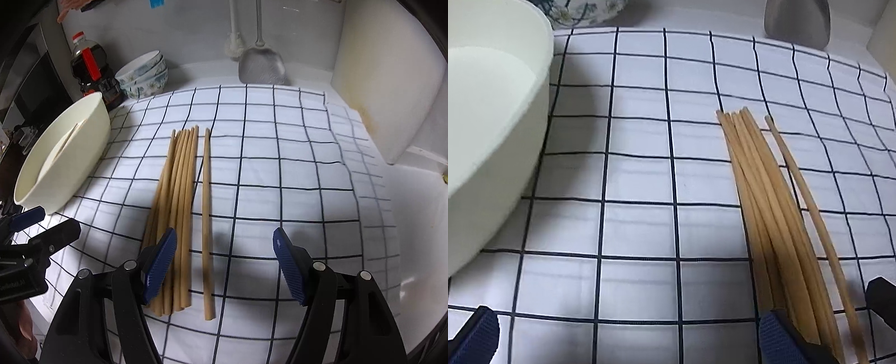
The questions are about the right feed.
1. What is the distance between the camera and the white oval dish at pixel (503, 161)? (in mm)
Depth: 135 mm.
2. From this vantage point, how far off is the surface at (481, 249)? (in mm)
Close to 173 mm.
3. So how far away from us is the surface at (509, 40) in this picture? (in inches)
10 in, roughly.
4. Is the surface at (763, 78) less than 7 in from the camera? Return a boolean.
False
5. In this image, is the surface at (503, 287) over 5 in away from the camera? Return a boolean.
True
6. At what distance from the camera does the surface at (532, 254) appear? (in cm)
It's about 18 cm away.
